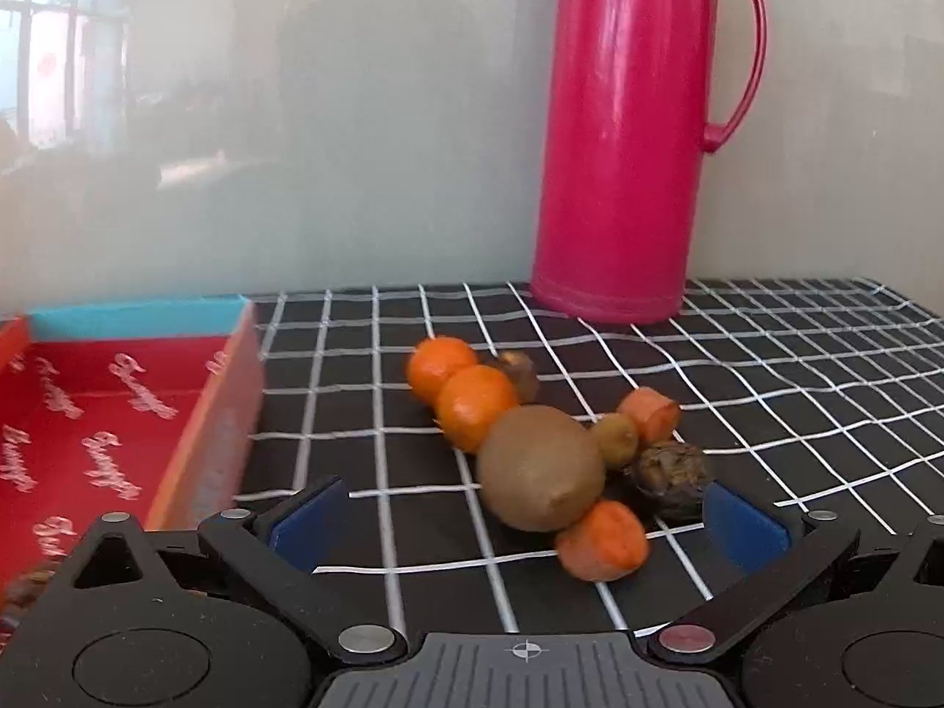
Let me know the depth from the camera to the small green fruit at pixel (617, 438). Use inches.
roughly 9.9 inches
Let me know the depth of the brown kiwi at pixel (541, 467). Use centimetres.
roughly 19.5 centimetres
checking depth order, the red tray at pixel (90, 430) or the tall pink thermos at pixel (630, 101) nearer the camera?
the red tray
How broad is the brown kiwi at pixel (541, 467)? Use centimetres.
roughly 5.0 centimetres
